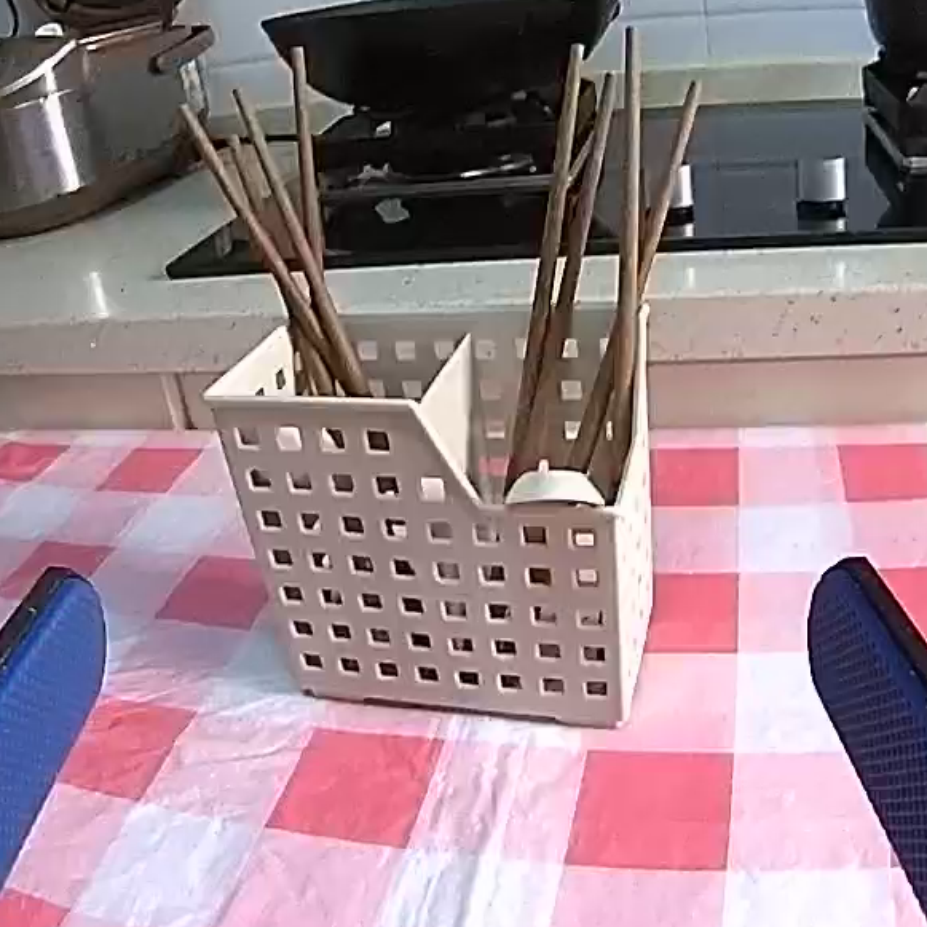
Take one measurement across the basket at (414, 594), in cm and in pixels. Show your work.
True size ≈ 15.7 cm
Opposite edges: (423, 320), (437, 707)
Apparent size = √((437 − 423)² + (707 − 320)²) = 387 px
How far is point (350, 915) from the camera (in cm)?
28.9
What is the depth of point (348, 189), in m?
0.783
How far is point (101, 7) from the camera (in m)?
1.088
